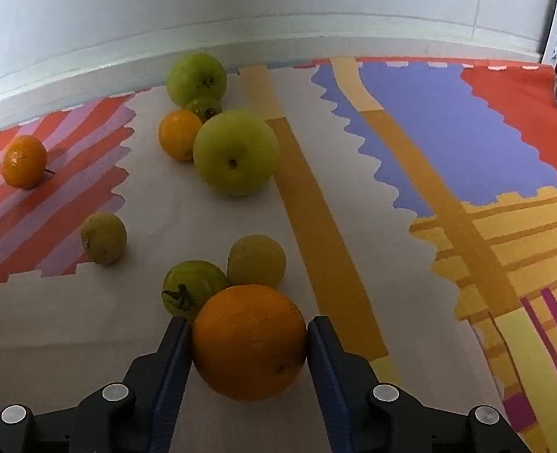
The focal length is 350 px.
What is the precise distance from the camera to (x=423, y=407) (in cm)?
6.8

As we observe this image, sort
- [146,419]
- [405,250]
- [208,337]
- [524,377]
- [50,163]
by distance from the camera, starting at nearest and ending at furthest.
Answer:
[146,419], [208,337], [524,377], [405,250], [50,163]

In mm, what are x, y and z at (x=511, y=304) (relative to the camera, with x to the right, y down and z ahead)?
(127, 41, 158)

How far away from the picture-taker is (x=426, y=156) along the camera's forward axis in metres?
0.240

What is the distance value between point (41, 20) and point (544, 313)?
437 mm

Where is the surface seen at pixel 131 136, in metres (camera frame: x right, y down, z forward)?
(-0.116, -0.072, 0.258)

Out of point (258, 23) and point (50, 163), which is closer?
point (50, 163)

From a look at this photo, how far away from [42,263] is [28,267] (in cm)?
1.0

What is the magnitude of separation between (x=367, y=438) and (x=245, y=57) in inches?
12.23

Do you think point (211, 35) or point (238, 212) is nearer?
point (238, 212)

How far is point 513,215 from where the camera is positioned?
7.94 inches

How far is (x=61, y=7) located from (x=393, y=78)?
31.7 cm

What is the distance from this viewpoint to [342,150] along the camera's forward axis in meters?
0.242

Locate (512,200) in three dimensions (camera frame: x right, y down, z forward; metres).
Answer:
(0.167, -0.019, 0.211)

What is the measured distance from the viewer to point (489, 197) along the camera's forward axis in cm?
21.2

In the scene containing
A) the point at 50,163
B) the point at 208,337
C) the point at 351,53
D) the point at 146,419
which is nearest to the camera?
the point at 146,419

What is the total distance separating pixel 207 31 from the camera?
28.3 centimetres

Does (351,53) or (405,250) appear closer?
(405,250)

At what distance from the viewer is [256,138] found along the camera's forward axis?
185 mm

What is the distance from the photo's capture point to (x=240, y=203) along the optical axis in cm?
20.6

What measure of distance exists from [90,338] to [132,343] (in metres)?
0.023

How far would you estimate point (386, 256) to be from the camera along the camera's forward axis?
18.1 cm

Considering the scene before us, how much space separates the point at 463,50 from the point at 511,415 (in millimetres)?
368
